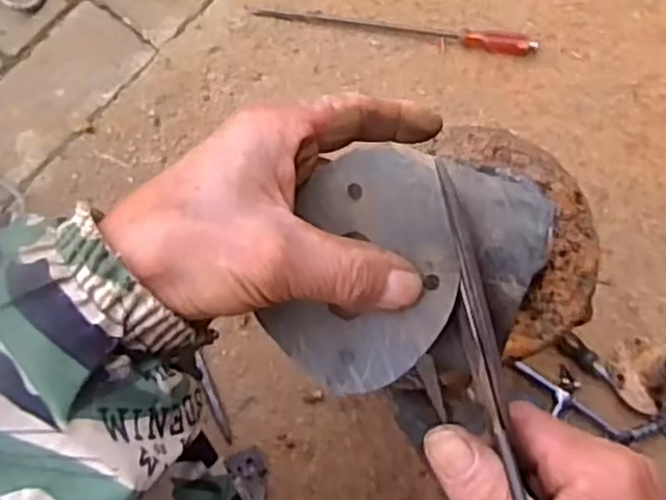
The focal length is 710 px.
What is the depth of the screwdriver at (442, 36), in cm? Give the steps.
Opposite edges: (250, 11), (538, 48)
Physical size parallel to the image plane ≈ 38.2 cm
Size in the image = sqrt((538 - 250)^2 + (48 - 11)^2) = 290 px
Distance = focal length * physical size / size in the image = 710 * 38.2 / 290 = 93.5 cm
